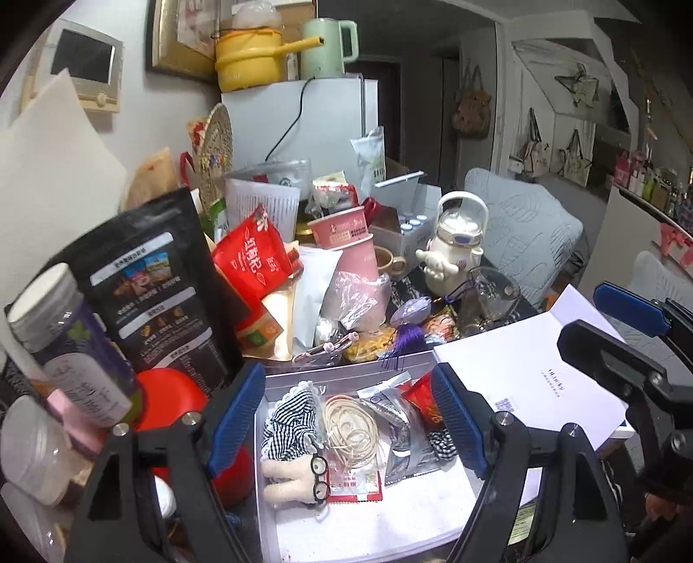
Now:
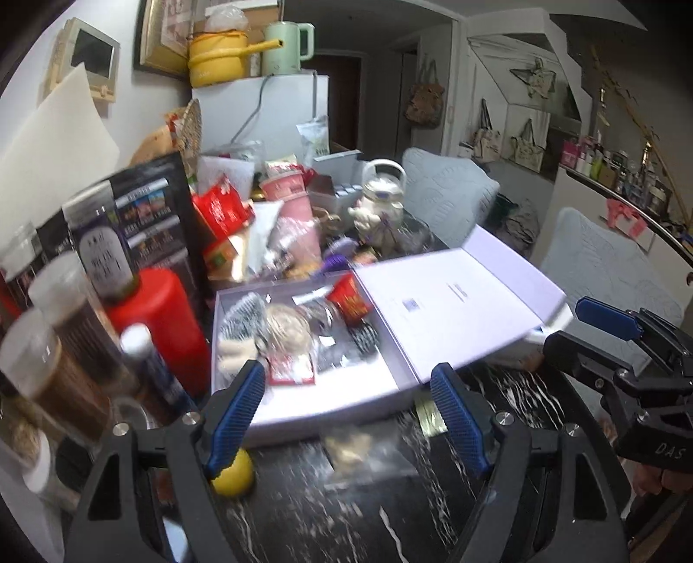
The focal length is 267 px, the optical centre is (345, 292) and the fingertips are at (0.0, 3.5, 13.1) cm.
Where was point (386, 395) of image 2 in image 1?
[470, 520]
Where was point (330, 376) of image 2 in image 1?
[400, 488]
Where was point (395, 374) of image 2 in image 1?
[474, 484]
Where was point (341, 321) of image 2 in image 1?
[419, 428]
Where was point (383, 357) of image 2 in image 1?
[462, 463]
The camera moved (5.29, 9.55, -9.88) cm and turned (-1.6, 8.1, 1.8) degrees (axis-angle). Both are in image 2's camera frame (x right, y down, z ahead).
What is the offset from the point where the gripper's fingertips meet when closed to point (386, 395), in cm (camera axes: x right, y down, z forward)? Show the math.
Match in image 1: (470, 520)
Lens distortion: too large to triangulate
Depth: about 26.1 cm
Right of the camera: about 4.3 cm
Down from the camera: about 10.7 cm
Offset = (right, down, depth) - fingertips = (4.3, 10.7, 26.1) - (0.0, 3.5, 13.1) = (4.3, 7.2, 13.0) cm
Between the fingers? no
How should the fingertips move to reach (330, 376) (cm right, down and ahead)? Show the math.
Match in image 1: (400, 488)
Lens distortion: too large to triangulate
Depth: about 33.7 cm
Right of the camera: about -1.9 cm
Down from the camera: about 10.9 cm
Offset = (right, down, depth) - fingertips = (-1.9, 10.9, 33.7) - (0.0, 3.5, 13.1) = (-1.9, 7.4, 20.6) cm
Between the fingers? no
